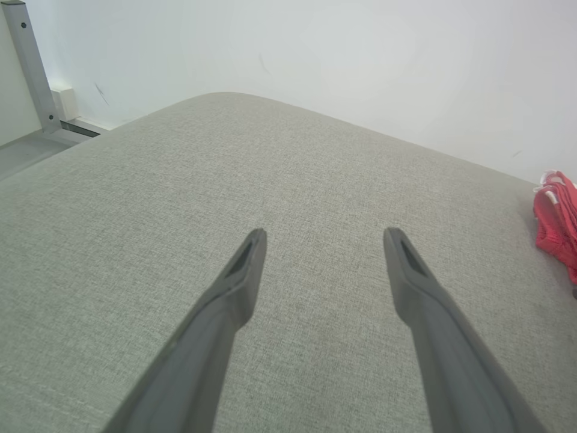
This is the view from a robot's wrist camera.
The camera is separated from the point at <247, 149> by 34.6 centimetres.
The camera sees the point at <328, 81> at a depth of 63.2 centimetres.
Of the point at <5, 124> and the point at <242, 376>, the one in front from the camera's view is the point at <242, 376>.
